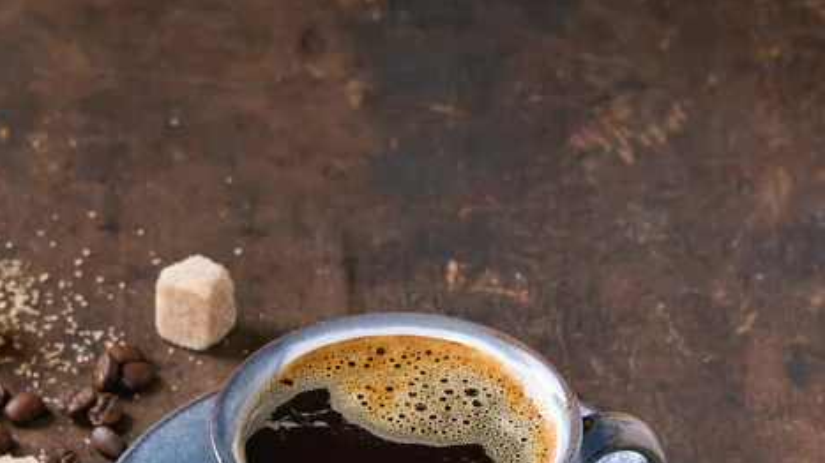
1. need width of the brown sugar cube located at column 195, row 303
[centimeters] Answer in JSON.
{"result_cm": 2.1}
